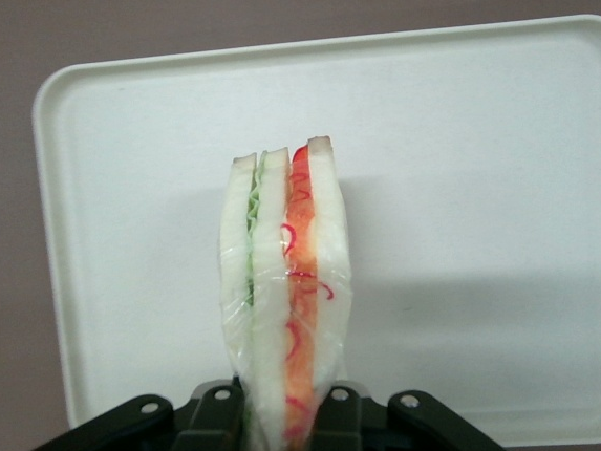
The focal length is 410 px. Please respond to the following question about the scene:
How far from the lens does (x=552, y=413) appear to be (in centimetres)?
25.9

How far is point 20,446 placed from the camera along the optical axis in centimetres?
29.8

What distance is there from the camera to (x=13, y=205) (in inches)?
11.38

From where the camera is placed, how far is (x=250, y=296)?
13.4 centimetres

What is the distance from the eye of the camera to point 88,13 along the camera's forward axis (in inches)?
10.90

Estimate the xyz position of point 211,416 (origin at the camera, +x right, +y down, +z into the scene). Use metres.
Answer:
(-0.023, 0.051, 0.107)

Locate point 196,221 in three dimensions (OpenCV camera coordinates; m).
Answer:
(-0.069, -0.002, 0.275)

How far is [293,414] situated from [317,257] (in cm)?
5.0

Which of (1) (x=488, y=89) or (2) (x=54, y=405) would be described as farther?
(2) (x=54, y=405)

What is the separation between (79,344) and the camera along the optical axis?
28.7cm

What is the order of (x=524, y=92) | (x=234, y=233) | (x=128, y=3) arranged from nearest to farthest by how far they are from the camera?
(x=234, y=233), (x=524, y=92), (x=128, y=3)

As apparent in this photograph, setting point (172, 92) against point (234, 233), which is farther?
point (172, 92)

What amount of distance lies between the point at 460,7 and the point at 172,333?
28.5 cm

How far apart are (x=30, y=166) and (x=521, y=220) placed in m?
0.331

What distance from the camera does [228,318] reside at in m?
0.133

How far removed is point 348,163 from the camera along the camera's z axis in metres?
0.264

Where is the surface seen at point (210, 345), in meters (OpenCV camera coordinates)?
(-0.061, 0.082, 0.279)

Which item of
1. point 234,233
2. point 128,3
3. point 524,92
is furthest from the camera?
point 128,3

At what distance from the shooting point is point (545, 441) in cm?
25.8

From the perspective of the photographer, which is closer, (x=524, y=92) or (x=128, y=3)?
(x=524, y=92)

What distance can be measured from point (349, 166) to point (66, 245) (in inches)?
7.89

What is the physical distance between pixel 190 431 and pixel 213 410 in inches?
0.62

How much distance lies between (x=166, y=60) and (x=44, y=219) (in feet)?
0.455
